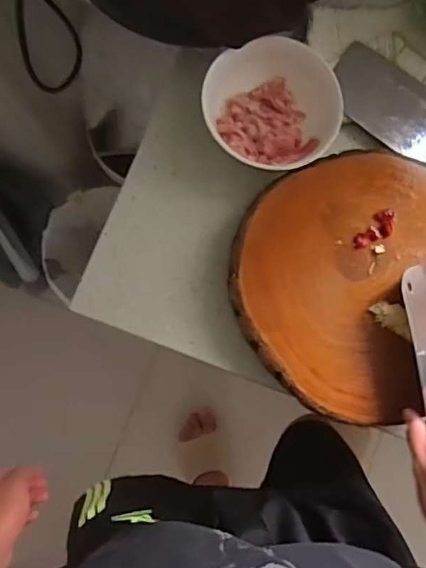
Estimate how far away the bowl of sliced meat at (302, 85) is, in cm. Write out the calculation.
Edge pixels: (200, 100), (343, 100)
True size ≈ 15.8 cm
Size in the image = 343 − 200 = 143 px
Focal length ≈ 570 px
Distance = focal length × true size / size in the image = 570 × 15.8 / 143 = 63.0 cm
